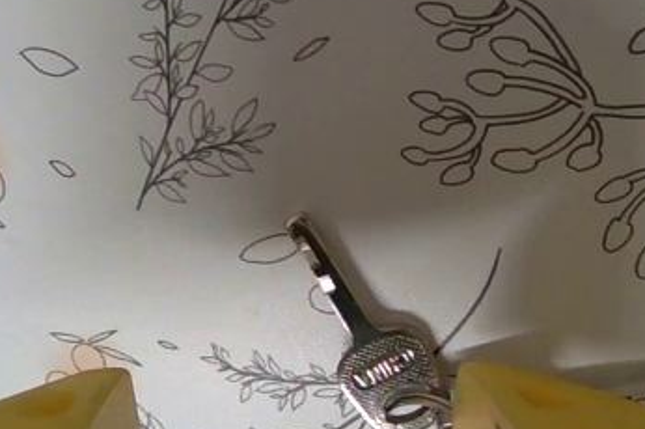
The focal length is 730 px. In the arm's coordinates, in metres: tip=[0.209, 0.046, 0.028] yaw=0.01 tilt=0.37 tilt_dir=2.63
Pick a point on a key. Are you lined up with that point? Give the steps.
Key: at (375, 360)
Where the gripper would land: (334, 323)
Offset right in the picture ≈ 0.007 m
Offset up in the picture ≈ -0.006 m
Picture right, in the arm's axes = (cos(yaw), sin(yaw)) = (cos(0.01), sin(0.01)) = (1.000, 0.010)
Picture up, in the arm's axes = (-sin(yaw), cos(yaw)) = (-0.010, 1.000)
Move = offset right * picture right + offset up * picture up = 0.007 * (1.000, 0.010) + (-0.006) * (-0.010, 1.000) = (0.007, -0.006) m
New position = tip + move = (0.209, 0.046) + (0.007, -0.006) = (0.216, 0.040) m
Distance to move = sqrt(0.007^2 + (-0.006)^2) = 0.009 m
Lined up (within 0.02 m)? 0.009 < 0.02, so yes
